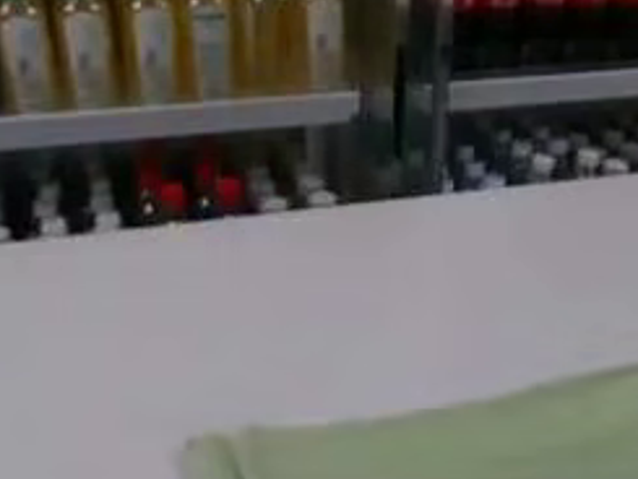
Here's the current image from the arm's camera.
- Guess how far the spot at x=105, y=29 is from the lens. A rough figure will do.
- 41 in.
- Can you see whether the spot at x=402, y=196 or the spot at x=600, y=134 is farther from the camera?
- The spot at x=600, y=134.
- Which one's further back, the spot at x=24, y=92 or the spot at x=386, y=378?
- The spot at x=24, y=92.
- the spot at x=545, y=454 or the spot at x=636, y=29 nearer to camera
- The spot at x=545, y=454.
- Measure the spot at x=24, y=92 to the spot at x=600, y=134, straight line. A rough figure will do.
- 36 in.
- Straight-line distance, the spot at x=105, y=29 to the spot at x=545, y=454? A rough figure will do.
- 32 in.
